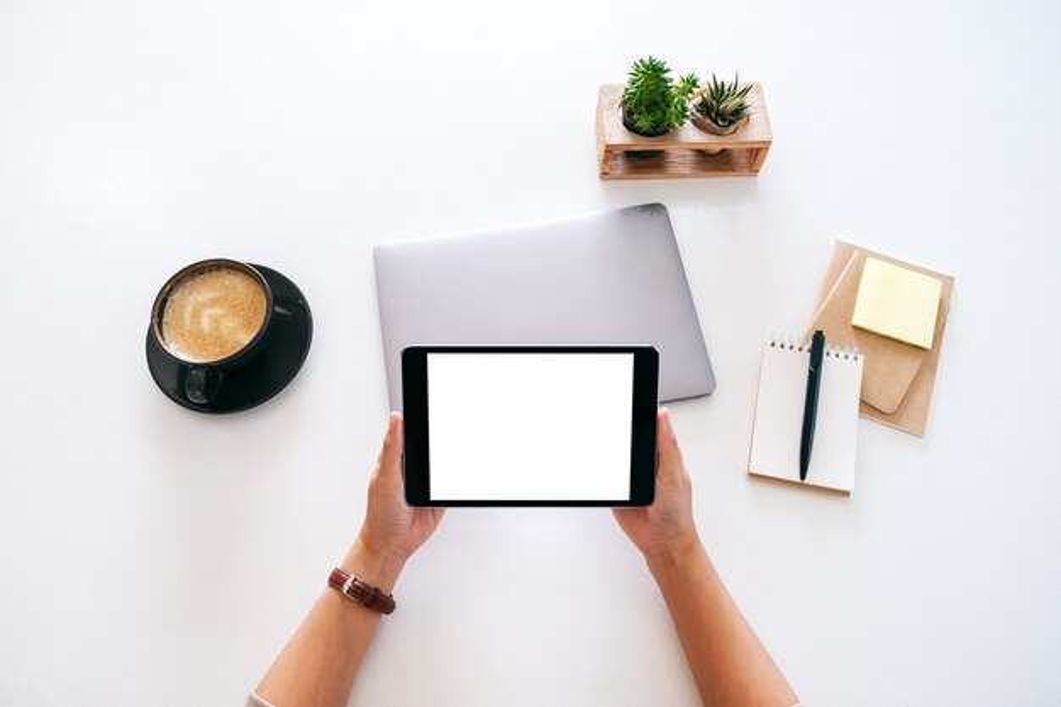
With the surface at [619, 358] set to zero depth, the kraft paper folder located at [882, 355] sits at ninety-seven millimetres.
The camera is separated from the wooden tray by seven hundred ten millimetres.
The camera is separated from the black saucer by six hundred ninety-one millimetres.
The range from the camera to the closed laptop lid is seven hundred twelve millimetres.
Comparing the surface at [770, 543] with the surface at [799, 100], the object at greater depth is the surface at [799, 100].
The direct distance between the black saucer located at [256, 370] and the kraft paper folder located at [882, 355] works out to five hundred eighty-three millimetres.
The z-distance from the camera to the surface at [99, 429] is seven hundred three millimetres.
